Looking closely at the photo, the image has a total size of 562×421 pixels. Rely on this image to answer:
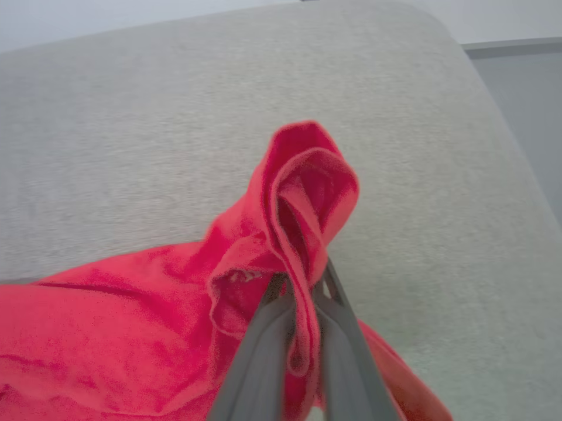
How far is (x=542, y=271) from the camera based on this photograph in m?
0.187

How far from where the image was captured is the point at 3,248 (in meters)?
0.204

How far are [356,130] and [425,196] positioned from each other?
7.9 cm

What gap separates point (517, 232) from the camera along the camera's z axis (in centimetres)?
20.0

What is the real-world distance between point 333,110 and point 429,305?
172 mm

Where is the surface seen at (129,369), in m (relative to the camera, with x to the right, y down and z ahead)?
(-0.086, 0.091, 0.169)

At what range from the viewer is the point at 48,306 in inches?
7.12

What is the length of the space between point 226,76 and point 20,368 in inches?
10.06

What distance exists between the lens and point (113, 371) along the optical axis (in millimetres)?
169

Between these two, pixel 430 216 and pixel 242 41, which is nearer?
pixel 430 216

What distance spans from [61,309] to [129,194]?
8.4 centimetres

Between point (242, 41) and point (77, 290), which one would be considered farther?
point (242, 41)

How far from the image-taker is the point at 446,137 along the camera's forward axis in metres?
0.239

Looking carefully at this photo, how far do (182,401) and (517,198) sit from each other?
26.8 cm

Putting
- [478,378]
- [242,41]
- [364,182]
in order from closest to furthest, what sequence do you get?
[478,378]
[364,182]
[242,41]

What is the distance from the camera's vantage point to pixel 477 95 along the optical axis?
0.849 feet

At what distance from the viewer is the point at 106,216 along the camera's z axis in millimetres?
210

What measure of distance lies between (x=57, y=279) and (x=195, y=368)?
106 mm

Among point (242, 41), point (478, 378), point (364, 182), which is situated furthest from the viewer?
point (242, 41)

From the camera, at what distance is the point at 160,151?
231 millimetres

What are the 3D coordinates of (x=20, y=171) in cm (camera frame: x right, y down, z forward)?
(-19.9, -3.0, 22.7)

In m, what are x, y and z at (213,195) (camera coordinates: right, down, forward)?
(-0.049, -0.011, 0.216)

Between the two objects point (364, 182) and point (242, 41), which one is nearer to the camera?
point (364, 182)
